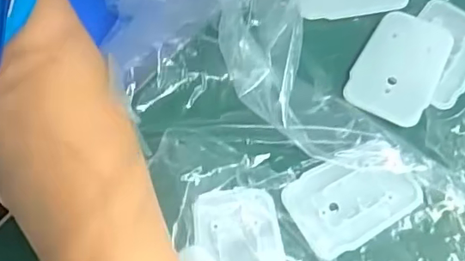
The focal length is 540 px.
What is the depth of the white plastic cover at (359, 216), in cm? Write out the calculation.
Opposite edges: (308, 245), (411, 176)
Actual size ≈ 6.5 cm
Size in pixels = √((411 - 308)² + (245 - 176)²) = 124 px
Depth = focal length × actual size / size in pixels = 540 × 6.5 / 124 = 28.3 cm
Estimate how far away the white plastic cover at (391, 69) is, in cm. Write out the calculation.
Opposite edges: (420, 18), (376, 116)
Actual size ≈ 6.2 cm
Size in pixels = √((420 - 376)² + (116 - 18)²) = 107 px
Depth = focal length × actual size / size in pixels = 540 × 6.2 / 107 = 31.3 cm
